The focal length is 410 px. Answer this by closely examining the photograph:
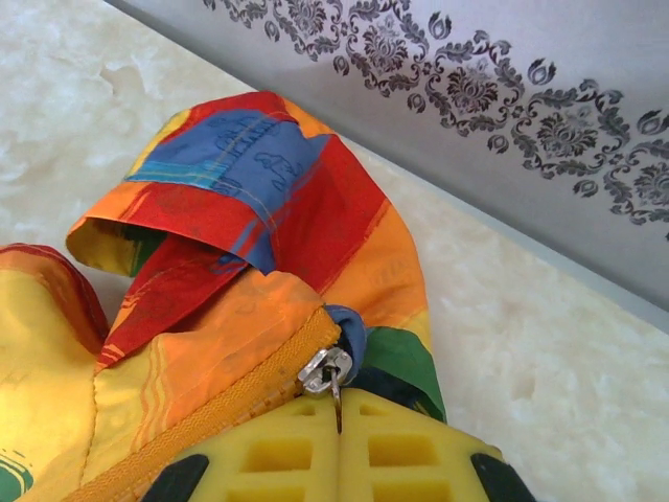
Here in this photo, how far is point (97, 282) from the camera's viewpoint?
252mm

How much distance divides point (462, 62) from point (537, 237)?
13.8 centimetres

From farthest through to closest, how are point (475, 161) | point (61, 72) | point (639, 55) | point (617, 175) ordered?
point (61, 72), point (475, 161), point (617, 175), point (639, 55)

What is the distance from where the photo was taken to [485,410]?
0.778ft

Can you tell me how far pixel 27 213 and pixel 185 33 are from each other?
19.7 centimetres

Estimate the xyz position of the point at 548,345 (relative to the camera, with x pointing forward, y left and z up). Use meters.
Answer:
(0.254, -0.133, -0.056)

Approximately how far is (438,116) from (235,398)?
239mm

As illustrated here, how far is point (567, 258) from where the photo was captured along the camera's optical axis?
29.1cm

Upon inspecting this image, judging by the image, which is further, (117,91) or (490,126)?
(117,91)

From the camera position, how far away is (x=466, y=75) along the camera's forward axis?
0.24 metres

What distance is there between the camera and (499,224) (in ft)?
0.97

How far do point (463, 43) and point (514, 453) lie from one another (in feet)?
0.76

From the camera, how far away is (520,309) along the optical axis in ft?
0.86

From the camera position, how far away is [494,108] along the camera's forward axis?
0.25m

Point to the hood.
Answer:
(235,173)

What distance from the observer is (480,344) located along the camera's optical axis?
0.25 meters

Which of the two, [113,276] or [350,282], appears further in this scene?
[113,276]

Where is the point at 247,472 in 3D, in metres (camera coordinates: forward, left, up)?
(0.062, 0.013, -0.033)
